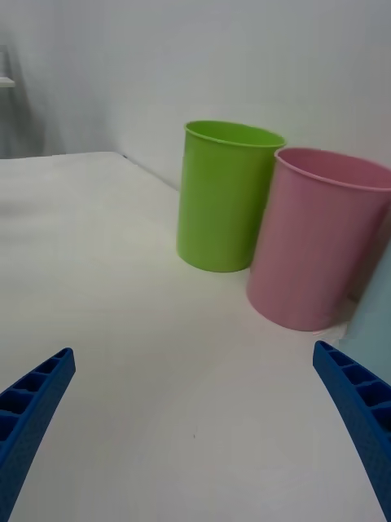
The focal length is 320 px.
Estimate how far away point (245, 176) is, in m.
0.468
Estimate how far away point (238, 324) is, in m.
0.461
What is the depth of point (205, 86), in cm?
68.4
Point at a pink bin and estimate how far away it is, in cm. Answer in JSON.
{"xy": [318, 236], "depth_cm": 38.3}
